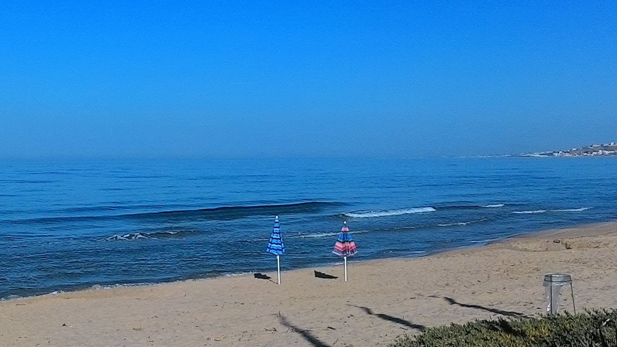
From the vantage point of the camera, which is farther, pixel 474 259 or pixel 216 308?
pixel 474 259

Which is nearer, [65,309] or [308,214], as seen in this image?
[65,309]

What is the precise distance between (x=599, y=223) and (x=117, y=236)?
2081cm

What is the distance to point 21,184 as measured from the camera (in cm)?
5576

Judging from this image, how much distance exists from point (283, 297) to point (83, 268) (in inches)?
325

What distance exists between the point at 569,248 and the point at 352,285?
369 inches

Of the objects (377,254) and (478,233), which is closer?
(377,254)

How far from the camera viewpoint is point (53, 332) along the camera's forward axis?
11.9m

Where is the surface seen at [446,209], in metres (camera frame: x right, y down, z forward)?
(7.40, 2.04, 39.38)

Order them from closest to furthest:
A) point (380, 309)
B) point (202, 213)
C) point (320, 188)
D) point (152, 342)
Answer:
point (152, 342) < point (380, 309) < point (202, 213) < point (320, 188)

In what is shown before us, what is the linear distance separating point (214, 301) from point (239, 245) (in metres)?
10.7

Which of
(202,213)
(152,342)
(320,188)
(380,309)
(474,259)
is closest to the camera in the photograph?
(152,342)

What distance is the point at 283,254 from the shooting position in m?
23.6

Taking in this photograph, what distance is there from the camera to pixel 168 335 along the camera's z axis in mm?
11426

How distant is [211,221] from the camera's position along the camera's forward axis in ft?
112

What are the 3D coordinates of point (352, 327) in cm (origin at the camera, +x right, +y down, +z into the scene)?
(68, 253, 1147)

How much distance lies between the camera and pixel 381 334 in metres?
10.7

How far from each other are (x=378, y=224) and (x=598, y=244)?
1072 cm

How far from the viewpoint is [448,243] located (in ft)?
86.2

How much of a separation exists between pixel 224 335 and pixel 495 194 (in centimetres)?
4264

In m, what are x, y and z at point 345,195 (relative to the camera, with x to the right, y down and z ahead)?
(2.56, 1.64, 50.96)

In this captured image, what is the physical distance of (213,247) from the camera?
25259mm

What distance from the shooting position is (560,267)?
58.8ft
